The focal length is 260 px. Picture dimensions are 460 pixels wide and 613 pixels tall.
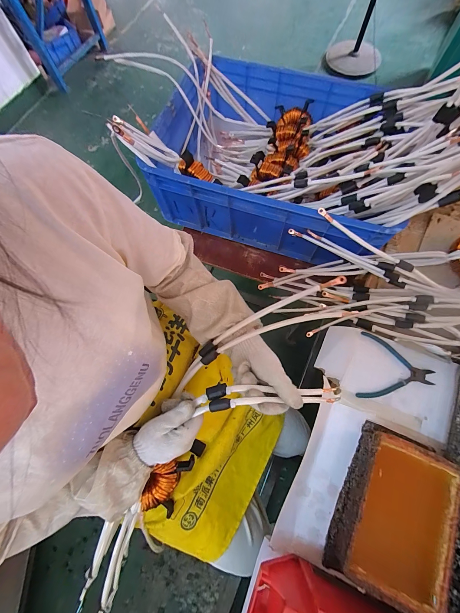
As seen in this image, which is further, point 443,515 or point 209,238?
point 209,238

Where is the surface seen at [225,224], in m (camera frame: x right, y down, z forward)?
(-0.014, -0.223, 0.702)

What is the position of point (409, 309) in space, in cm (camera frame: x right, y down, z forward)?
(35.6, 0.6, 51.1)

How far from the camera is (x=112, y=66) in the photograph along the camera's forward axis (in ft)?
6.71

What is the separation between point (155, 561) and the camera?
3.469ft

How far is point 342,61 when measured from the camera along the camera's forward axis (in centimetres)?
198.1

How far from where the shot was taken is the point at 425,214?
25.02 inches

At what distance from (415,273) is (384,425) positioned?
29.8cm

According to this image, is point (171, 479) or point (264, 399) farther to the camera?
point (171, 479)

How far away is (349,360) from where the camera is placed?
0.51 meters

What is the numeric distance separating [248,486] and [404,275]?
0.53 m

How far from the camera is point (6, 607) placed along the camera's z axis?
3.283 feet

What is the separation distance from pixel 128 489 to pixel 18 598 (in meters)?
1.30

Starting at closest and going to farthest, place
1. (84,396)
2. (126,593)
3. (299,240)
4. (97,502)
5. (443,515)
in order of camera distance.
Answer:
(84,396) < (97,502) < (443,515) < (299,240) < (126,593)

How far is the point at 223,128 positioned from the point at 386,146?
0.47 meters

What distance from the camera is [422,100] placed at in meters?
0.58

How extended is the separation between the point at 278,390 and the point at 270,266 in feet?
1.37

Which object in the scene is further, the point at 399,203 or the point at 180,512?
the point at 399,203

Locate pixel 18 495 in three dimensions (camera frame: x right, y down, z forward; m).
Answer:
(-0.183, 0.164, 0.223)

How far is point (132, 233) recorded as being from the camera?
0.878ft

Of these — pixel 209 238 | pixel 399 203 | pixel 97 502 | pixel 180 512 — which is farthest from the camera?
pixel 209 238

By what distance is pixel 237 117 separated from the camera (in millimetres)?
775

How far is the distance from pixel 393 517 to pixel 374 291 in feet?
1.32
